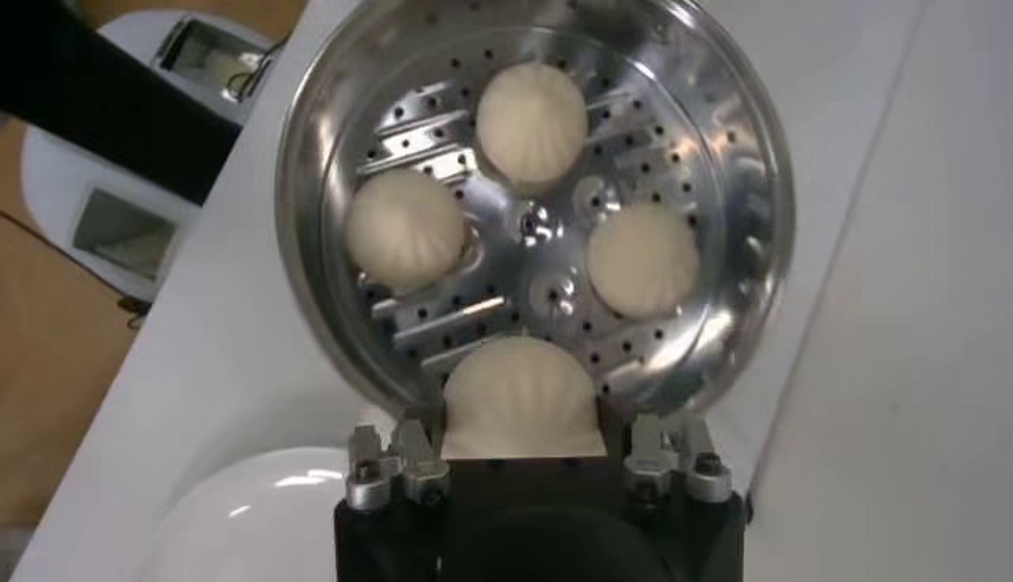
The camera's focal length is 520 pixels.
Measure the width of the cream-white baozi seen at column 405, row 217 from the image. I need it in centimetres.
7.5cm
